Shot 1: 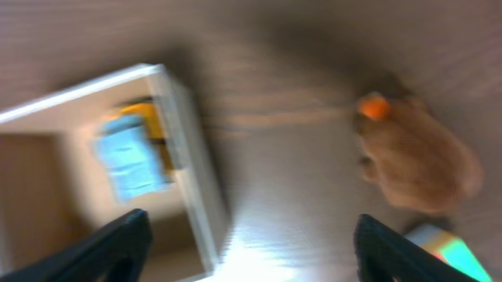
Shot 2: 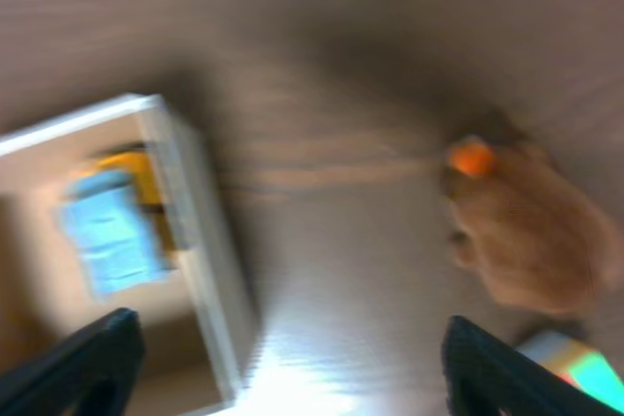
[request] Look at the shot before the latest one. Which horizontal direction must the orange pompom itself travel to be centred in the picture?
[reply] left
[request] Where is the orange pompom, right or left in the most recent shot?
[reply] right
